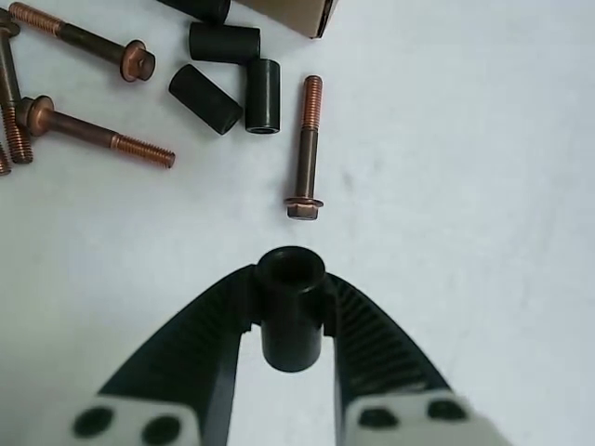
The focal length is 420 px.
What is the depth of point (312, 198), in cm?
21.4
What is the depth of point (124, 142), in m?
0.21
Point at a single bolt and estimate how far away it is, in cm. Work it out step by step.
Location: (309, 149)
Edge pixels: (304, 88), (304, 219)
Apparent span = 219 - 88 = 131 px
Real span ≈ 6.9 cm
Depth = focal length · real span / apparent span = 420 · 6.9 / 131 = 22.1 cm
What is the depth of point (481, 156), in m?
0.23
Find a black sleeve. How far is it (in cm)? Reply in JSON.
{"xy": [291, 330], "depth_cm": 12.1}
